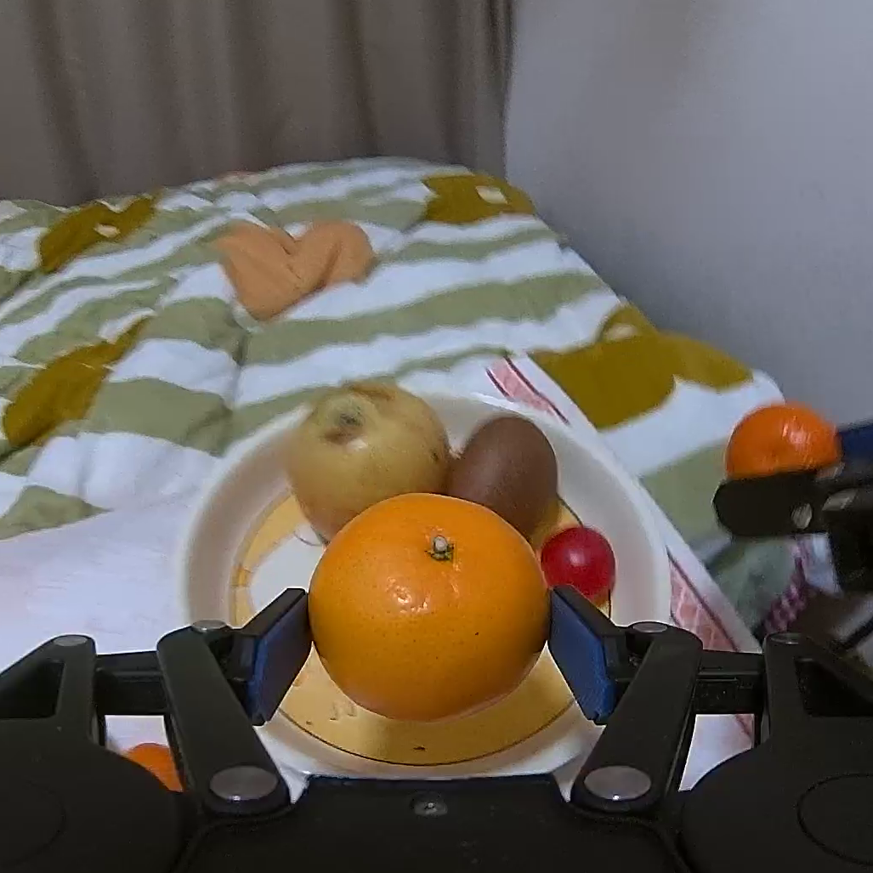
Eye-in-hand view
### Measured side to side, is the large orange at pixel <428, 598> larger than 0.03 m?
yes

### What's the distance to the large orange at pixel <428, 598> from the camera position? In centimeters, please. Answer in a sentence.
The large orange at pixel <428, 598> is at a depth of 12.8 cm.

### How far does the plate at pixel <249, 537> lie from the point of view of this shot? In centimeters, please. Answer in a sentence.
The distance from the camera to the plate at pixel <249, 537> is 28.0 cm.

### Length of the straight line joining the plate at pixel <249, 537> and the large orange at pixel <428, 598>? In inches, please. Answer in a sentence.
The vector from the plate at pixel <249, 537> to the large orange at pixel <428, 598> has a length of 6.8 in.

